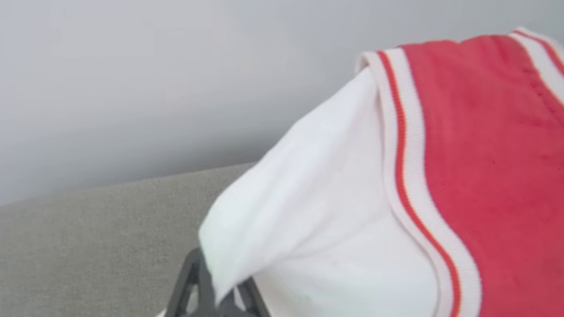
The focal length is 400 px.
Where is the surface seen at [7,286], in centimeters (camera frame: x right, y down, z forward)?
(-20.4, 9.5, 26.1)

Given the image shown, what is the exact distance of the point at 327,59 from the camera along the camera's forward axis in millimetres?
415

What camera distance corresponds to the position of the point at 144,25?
0.343m

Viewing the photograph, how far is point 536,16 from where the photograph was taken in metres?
0.419

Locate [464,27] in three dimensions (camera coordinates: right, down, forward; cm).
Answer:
(16.7, -12.2, 41.5)

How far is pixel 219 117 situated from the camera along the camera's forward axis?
0.454 meters

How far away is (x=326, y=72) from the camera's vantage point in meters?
0.429

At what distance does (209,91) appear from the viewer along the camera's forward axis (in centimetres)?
42.1

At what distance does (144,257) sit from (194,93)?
0.196m

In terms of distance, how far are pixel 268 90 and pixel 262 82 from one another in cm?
1.4

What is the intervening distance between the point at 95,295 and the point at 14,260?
2.89 inches

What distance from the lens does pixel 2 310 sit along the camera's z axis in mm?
252

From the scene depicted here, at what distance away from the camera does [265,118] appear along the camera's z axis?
0.468 metres

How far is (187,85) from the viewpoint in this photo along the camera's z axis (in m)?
0.408

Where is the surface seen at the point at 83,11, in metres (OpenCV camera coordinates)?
(-0.165, -0.123, 0.321)

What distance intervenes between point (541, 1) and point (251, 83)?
0.891ft
